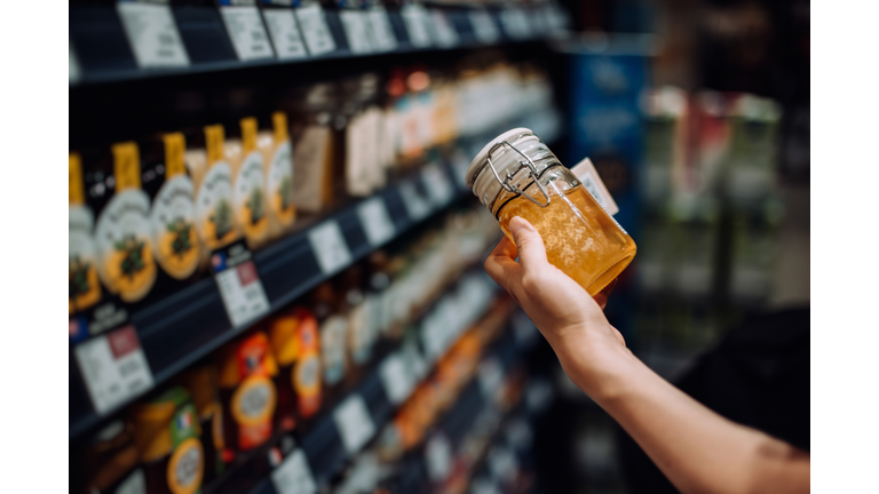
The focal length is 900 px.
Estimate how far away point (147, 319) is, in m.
0.53
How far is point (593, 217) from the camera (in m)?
0.55
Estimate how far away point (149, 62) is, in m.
0.50
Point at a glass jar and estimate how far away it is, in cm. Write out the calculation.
Pixel: (549, 208)
Opposite edges: (485, 146), (618, 272)
Size in the image = sqrt((618 - 485)^2 + (272 - 146)^2) = 183 px
Physical size ≈ 11.0 cm
Distance = focal length * physical size / size in the image = 900 * 11.0 / 183 = 54.1 cm
